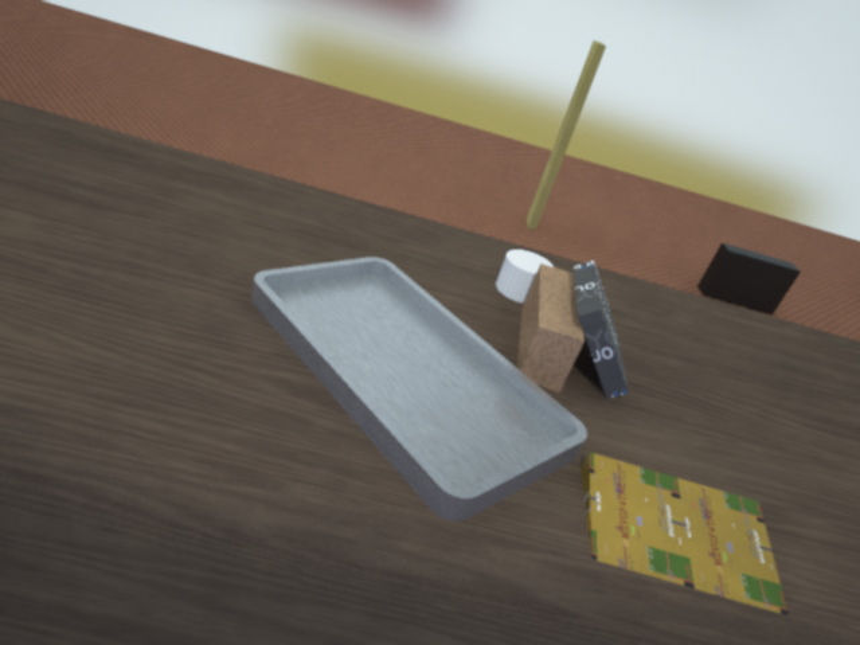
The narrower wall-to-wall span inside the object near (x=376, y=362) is 107 millimeters.
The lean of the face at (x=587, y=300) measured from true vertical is 52°.
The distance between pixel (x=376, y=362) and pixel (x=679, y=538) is 204 millimeters.
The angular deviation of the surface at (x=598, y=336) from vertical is 0°.
